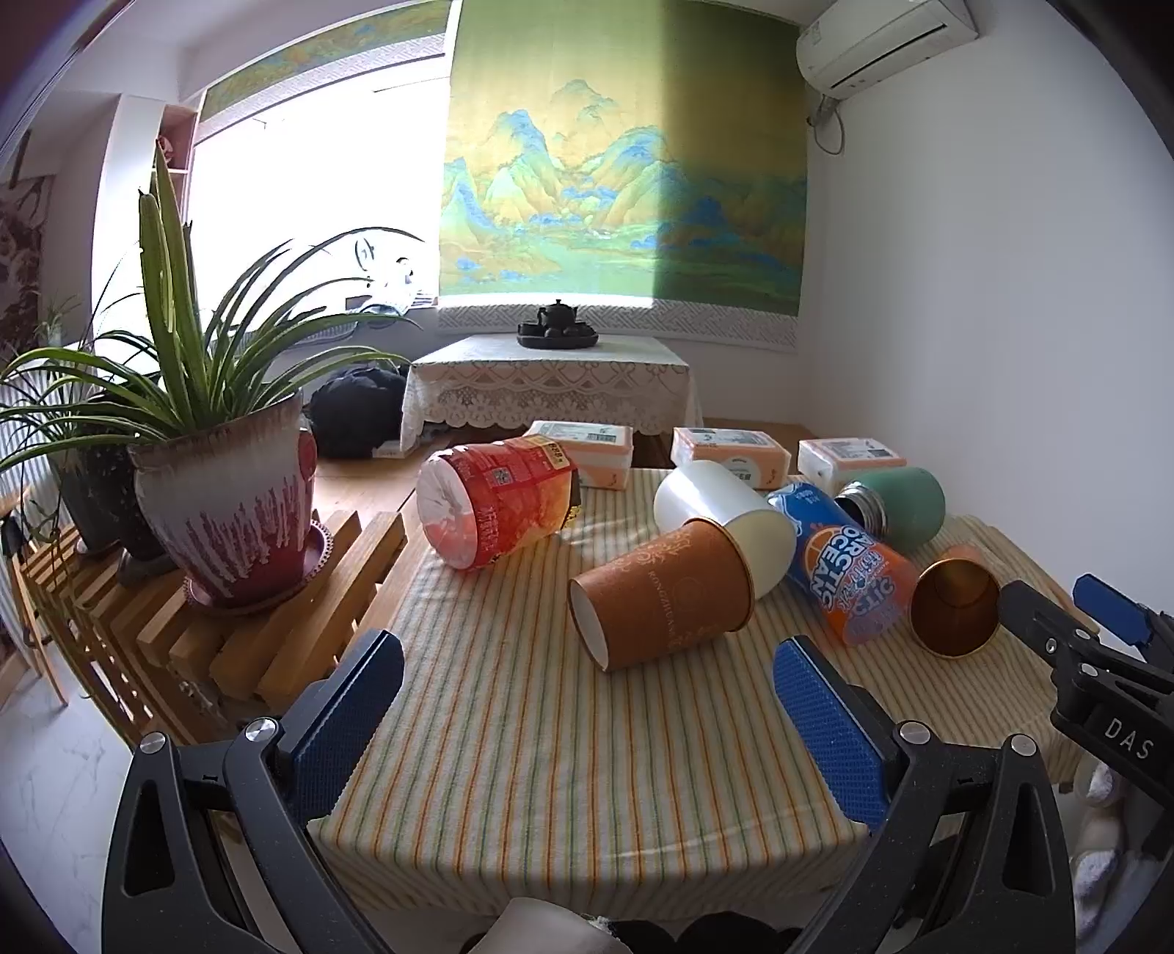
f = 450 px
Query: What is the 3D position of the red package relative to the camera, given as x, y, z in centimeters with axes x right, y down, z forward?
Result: (-5.7, 0.5, 28.1)
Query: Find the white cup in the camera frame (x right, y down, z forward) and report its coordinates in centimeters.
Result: (8.2, 0.9, 26.8)
